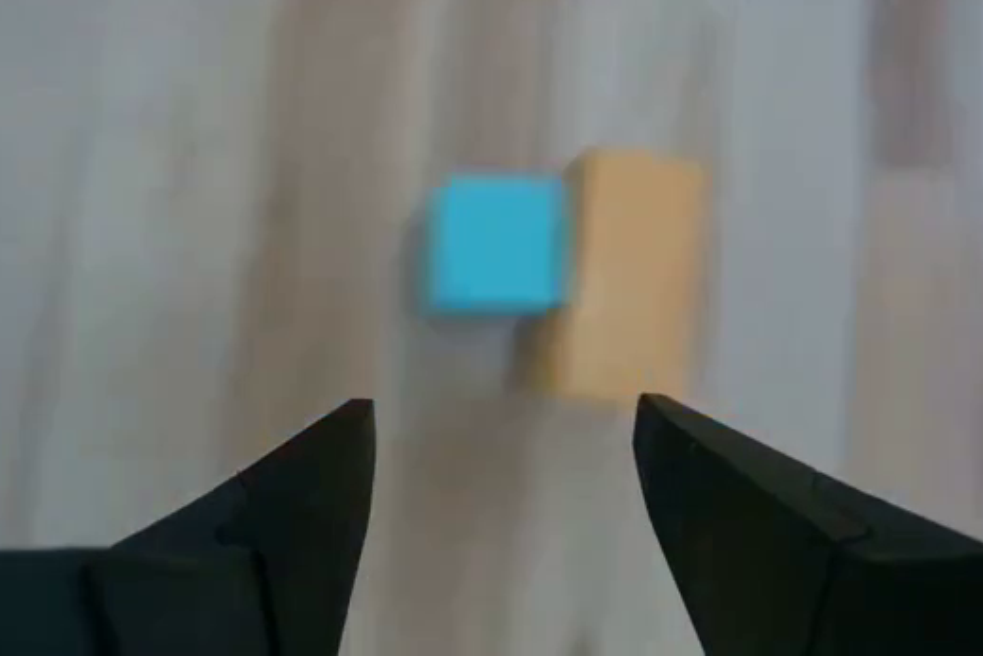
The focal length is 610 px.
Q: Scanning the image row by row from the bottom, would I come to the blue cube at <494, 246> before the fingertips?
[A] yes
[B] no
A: B
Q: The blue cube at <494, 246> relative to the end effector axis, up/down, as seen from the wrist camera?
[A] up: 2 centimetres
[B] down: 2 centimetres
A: A
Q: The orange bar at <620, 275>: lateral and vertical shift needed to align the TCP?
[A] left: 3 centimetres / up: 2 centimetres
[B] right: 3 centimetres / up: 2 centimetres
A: B
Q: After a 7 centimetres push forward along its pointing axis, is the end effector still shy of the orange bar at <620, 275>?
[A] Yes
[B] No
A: B
